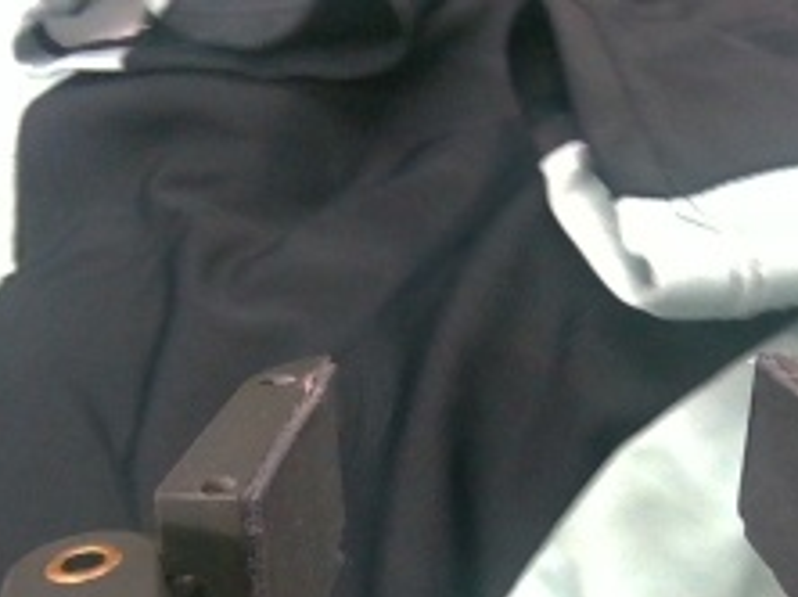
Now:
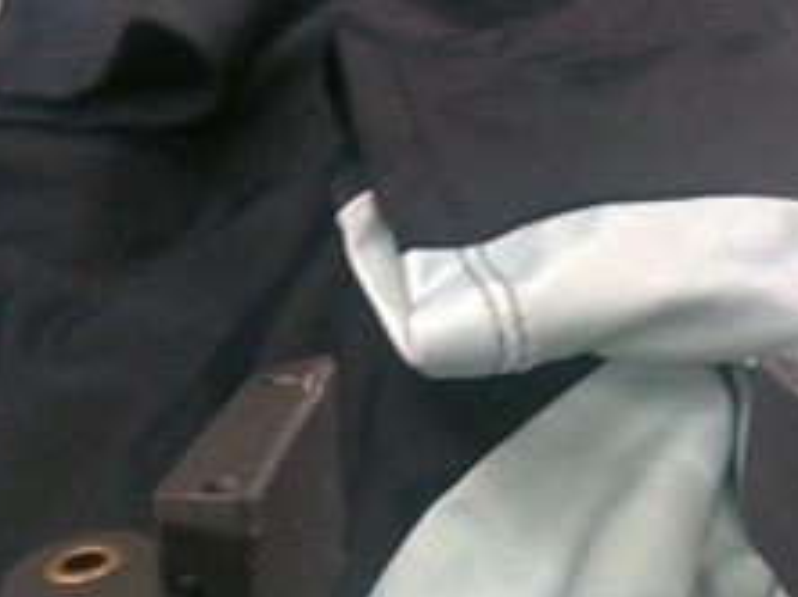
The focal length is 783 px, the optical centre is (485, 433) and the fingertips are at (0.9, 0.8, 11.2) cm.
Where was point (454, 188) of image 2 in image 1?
[665, 142]
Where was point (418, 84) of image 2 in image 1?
[622, 43]
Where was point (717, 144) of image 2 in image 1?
out of view
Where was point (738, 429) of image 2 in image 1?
out of view
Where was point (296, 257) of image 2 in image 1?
[481, 207]
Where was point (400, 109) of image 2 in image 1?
[607, 66]
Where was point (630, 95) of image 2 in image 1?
out of view
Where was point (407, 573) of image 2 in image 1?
[597, 510]
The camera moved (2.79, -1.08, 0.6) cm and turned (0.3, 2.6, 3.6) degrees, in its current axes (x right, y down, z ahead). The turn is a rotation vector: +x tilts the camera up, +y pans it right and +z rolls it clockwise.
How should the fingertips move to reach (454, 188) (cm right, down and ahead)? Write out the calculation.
Match in image 1: (665, 142)
Lens distortion: small
With the camera's turn undone = (665, 142) rotated by (-0.3, -2.6, -3.6) degrees = (609, 140)
Disparity in x = 609 - 454 = 155 px
Pixels from centre = 609 - 485 = 124 px
Depth = (focal length * move right - pixels from centre * move ahead) / disparity = (783 * 2.79 - 124 * 0.6) / 155 = (2184.57 - 74.4) / 155 = 2110.17 / 155 = 13.6 cm
Right of the camera = (x - centre x) * depth / focal length = (454 - 485) * 13.6 / 783 = -0.5 cm
Down from the camera = (y - centre y) * depth / focal length = (188 - 433) * 13.6 / 783 = -4.3 cm
From the fingertips = (right, down, depth) - fingertips = (-0.5, -4.3, 13.6) - (0.9, 0.8, 11.2) = (-1.4, -5.1, 2.4) cm
Would closing now pinch that exact spot? no
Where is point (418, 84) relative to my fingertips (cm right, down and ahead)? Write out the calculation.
Match in image 1: (622, 43)
Lens distortion: small
With the camera's turn undone = (622, 43) rotated by (-0.3, -2.6, -3.6) degrees = (561, 44)
Disparity in x = 561 - 418 = 143 px
Pixels from centre = 561 - 485 = 76 px
Depth = (focal length * move right - pixels from centre * move ahead) / disparity = (783 * 2.79 - 76 * 0.6) / 143 = (2184.57 - 45.6) / 143 = 2138.97 / 143 = 15.0 cm
Right of the camera = (x - centre x) * depth / focal length = (418 - 485) * 15.0 / 783 = -1.3 cm
Down from the camera = (y - centre y) * depth / focal length = (84 - 433) * 15.0 / 783 = -6.7 cm
From the fingertips = (right, down, depth) - fingertips = (-1.3, -6.7, 15.0) - (0.9, 0.8, 11.2) = (-2.2, -7.5, 3.8) cm
Would closing now pinch that exact spot? no
